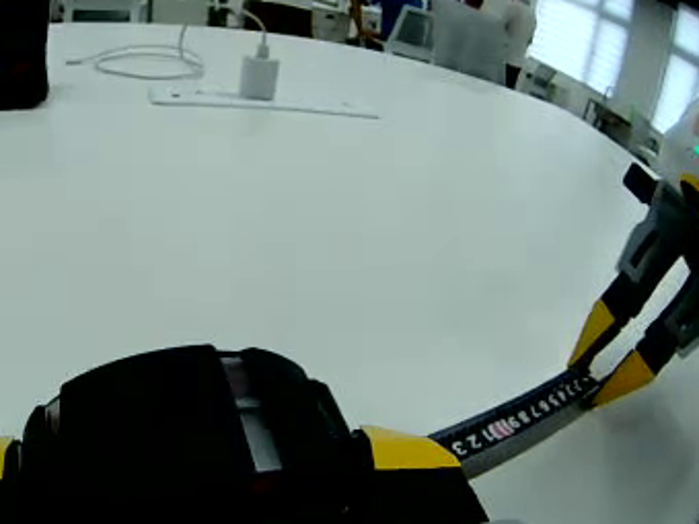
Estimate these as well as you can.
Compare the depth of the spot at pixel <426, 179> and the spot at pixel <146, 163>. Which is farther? the spot at pixel <426, 179>
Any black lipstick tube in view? no
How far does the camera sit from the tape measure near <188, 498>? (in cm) approximately 6.6 cm
